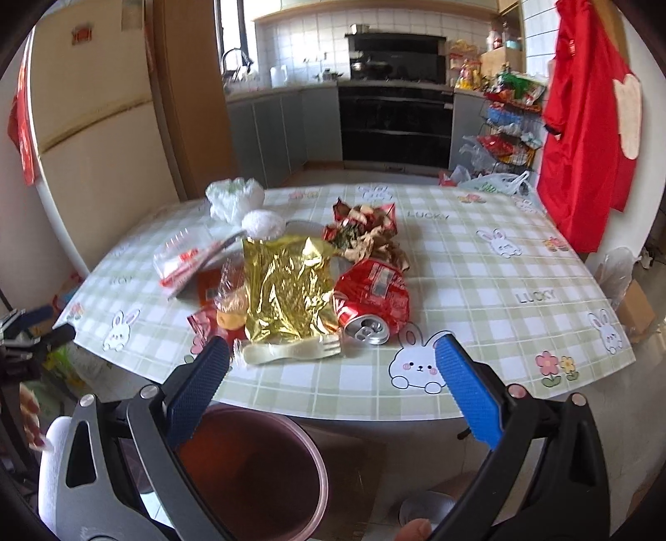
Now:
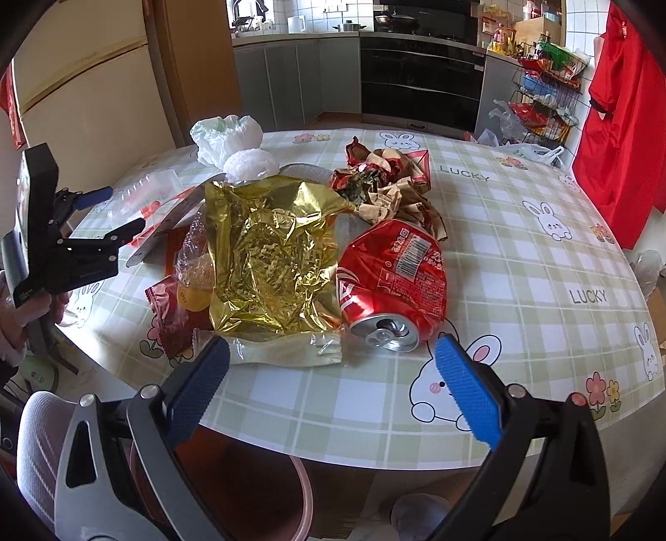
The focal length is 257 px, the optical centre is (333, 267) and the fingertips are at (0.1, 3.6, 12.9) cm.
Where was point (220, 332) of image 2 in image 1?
[254, 341]
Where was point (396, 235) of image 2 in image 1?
[370, 269]
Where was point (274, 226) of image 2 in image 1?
[291, 267]
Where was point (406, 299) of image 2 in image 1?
[380, 309]
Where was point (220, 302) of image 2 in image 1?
[253, 321]
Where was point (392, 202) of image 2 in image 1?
[367, 246]
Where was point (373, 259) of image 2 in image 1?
[356, 286]
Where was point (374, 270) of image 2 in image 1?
[357, 292]
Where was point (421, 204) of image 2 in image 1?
[388, 246]
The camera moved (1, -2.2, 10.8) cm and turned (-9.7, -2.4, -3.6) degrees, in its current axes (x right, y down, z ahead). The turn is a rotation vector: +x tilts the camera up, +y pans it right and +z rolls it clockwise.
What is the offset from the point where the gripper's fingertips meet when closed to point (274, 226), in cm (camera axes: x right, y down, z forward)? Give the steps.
Match in image 1: (291, 267)
Lens distortion: small
Without the rotation = (291, 267) rotated by (9.7, 2.4, 3.6) degrees = (303, 221)
Shift in x = 303 - 274 = 29 px
Pixels from centre = 303 - 333 = -30 px
Depth = (focal length × move right - pixels from centre × move ahead) / shift = (257 × 1 - (-30) × 10.8) / 29 = (257 - (-324)) / 29 = 581 / 29 = 20.0 cm
Right of the camera ≈ -4.7 cm
Down from the camera ≈ -3.3 cm
From the fingertips = (right, down, depth) - fingertips = (-4.7, -3.3, 20.0) - (0.1, 3.6, 12.9) = (-4.8, -6.9, 7.1) cm
Between the fingers? no
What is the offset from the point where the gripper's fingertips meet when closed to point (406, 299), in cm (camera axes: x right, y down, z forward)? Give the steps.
Match in image 1: (380, 309)
Lens distortion: small
Without the rotation = (380, 309) rotated by (9.7, 2.4, 3.6) degrees = (389, 268)
Shift in y = 268 - 299 = -31 px
Pixels from centre = 268 - 267 = 1 px
Depth = (focal length × move down - pixels from centre × move ahead) / shift = (257 × (-2.2) - 1 × 10.8) / (-31) = (-565.4 - 10.8) / (-31) = -576.2 / (-31) = 18.6 cm
Right of the camera ≈ 5.5 cm
Down from the camera ≈ 2.5 cm
From the fingertips = (right, down, depth) - fingertips = (5.5, 2.5, 18.6) - (0.1, 3.6, 12.9) = (5.4, -1.1, 5.7) cm
Between the fingers? no
